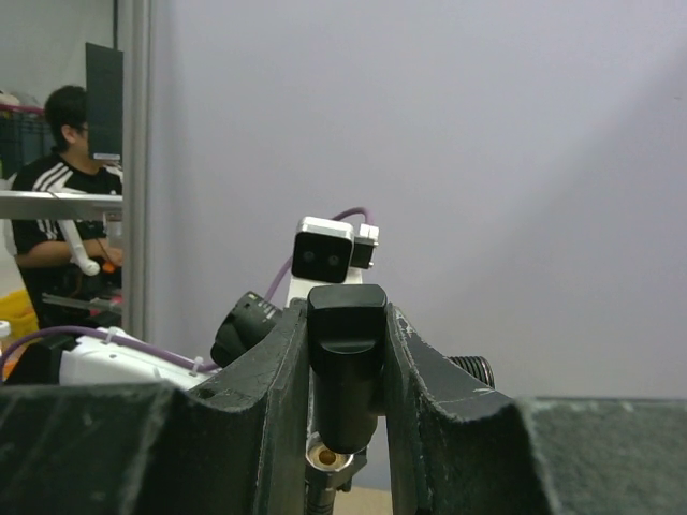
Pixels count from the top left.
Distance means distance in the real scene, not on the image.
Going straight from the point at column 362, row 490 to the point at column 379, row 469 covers 0.047 metres.
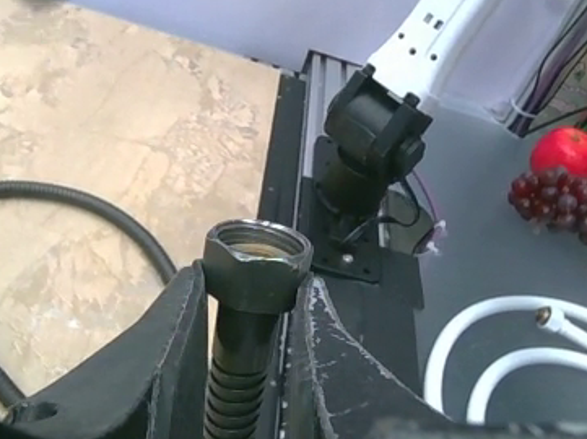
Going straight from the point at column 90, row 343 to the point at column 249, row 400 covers 0.348 metres.
